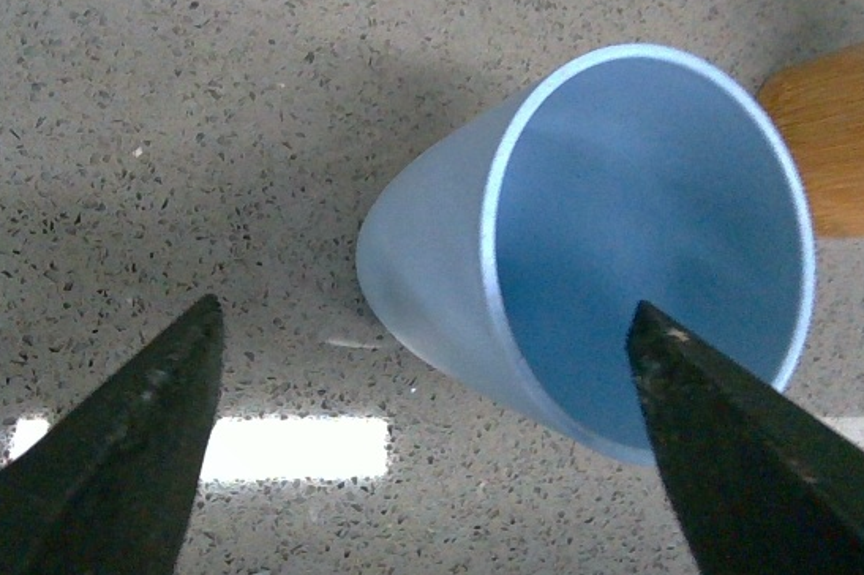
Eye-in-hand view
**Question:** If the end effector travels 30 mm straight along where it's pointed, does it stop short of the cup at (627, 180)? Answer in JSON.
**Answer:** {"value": true}

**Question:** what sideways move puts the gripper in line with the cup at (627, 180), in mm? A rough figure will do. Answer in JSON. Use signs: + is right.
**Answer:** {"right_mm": 57}

